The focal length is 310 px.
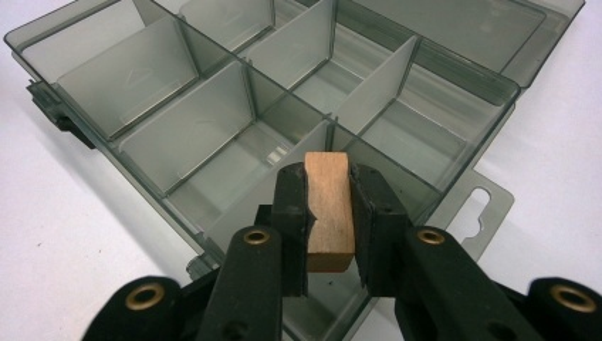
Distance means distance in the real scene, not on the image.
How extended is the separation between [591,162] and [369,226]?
0.156 meters

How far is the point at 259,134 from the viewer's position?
162mm

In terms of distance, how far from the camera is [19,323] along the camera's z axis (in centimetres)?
12.1

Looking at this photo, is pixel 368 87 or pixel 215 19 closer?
pixel 368 87

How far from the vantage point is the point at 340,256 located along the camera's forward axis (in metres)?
0.082

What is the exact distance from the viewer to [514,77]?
0.179 metres

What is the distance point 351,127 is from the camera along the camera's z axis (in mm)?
144

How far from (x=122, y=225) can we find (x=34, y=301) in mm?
42

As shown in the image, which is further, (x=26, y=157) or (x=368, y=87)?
(x=26, y=157)

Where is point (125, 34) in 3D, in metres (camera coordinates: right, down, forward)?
(-0.103, -0.080, 0.180)

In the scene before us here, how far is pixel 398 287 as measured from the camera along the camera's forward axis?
71 mm

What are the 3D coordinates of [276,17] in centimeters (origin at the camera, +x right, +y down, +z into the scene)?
(-1.5, -10.0, 20.0)

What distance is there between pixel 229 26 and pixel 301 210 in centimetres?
15.3

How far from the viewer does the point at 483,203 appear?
0.468 ft

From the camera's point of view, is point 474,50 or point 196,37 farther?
point 474,50

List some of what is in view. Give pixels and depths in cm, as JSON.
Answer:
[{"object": "small wooden block", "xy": [328, 209], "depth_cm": 8.5}, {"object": "open grey organizer box", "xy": [213, 134], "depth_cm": 14.7}]

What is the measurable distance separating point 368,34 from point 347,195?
0.107 metres

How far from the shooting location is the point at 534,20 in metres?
0.202
